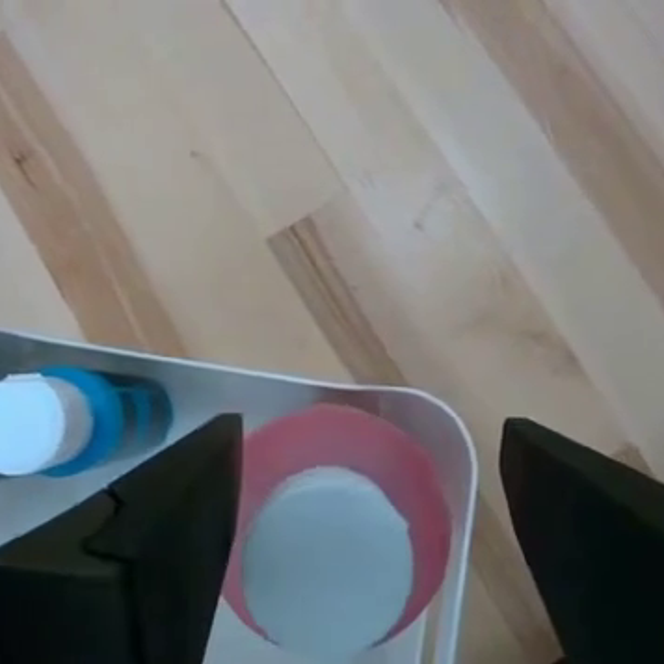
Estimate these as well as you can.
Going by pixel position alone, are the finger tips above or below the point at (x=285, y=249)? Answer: below
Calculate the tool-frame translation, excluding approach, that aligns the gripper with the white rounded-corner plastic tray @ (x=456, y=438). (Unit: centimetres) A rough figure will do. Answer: right by 3 / down by 4
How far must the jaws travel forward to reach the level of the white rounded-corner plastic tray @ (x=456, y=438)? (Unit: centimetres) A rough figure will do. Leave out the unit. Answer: 6
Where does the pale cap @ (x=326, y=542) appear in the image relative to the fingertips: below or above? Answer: below
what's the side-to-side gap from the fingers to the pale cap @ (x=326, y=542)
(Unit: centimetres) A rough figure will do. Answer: left by 1
